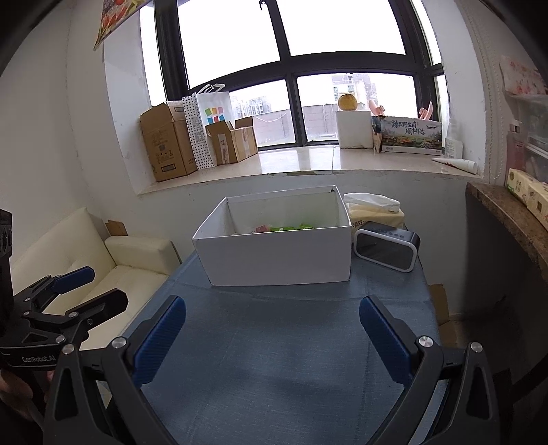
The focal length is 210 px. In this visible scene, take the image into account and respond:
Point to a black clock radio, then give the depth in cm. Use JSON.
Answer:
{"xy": [387, 248], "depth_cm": 36.2}

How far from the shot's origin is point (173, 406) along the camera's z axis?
0.21 metres

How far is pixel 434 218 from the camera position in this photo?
53.0 cm

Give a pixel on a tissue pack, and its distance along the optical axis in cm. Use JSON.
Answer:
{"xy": [371, 208], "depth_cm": 42.2}

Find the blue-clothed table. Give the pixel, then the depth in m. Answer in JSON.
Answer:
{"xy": [274, 342], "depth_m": 0.294}

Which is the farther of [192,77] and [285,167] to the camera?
[192,77]

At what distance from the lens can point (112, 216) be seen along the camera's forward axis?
105.2cm

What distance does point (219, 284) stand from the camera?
0.43 m

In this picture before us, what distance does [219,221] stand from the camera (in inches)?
19.61

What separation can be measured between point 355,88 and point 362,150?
1.324 ft

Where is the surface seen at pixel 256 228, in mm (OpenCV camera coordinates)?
(-37, -23, 574)

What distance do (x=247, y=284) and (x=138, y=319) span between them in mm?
260

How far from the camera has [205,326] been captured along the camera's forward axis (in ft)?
1.11

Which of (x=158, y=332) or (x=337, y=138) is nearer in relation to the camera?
(x=158, y=332)

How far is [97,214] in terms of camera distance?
1075mm

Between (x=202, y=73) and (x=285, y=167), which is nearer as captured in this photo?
(x=285, y=167)

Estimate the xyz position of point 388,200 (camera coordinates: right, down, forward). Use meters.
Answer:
(0.255, -0.079, 0.399)

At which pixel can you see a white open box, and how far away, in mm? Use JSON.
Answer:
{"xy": [277, 257], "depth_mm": 364}

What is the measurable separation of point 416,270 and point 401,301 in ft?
0.32

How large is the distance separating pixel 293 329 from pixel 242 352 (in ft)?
0.29

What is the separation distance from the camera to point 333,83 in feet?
2.80
